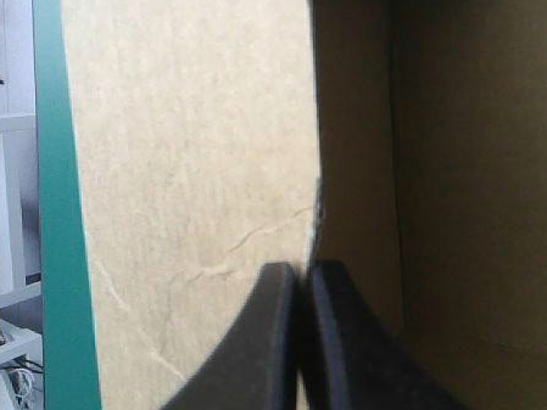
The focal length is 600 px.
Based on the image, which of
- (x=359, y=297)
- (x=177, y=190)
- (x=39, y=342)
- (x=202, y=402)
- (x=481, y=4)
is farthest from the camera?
(x=39, y=342)

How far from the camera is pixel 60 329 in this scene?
0.58 metres

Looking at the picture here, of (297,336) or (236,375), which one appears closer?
(236,375)

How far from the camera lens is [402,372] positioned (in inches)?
3.12

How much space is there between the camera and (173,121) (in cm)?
12.8

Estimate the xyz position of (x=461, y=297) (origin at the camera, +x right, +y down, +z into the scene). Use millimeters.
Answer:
(92, 45, 298)

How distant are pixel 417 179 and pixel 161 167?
0.19 m

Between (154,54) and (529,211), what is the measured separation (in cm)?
19.9

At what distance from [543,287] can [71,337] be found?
433mm

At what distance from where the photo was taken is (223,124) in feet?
0.39

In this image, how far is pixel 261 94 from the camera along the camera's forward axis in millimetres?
111

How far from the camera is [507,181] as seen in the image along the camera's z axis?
10.57 inches

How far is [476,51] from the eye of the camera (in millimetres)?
261

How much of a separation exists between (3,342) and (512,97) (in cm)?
219.5

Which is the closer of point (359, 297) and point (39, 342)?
point (359, 297)

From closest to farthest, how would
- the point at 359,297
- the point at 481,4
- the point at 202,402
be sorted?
1. the point at 202,402
2. the point at 359,297
3. the point at 481,4

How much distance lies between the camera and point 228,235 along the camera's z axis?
0.12 meters

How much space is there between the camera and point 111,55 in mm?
138

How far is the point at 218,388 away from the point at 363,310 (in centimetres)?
2.8

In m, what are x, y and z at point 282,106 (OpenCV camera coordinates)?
(0.002, -0.018, 0.109)

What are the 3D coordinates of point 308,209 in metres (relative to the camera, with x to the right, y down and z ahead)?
(0.006, 0.001, 0.109)

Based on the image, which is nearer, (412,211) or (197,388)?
(197,388)
